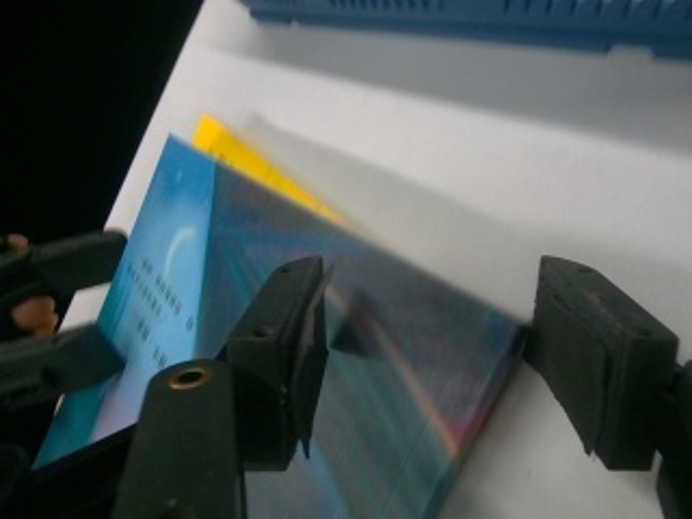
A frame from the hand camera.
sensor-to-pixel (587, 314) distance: 7 centimeters.
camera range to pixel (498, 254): 12 centimeters.
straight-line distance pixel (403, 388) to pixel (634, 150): 7 centimeters.
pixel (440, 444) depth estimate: 8 centimeters.
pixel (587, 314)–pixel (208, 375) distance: 6 centimeters.
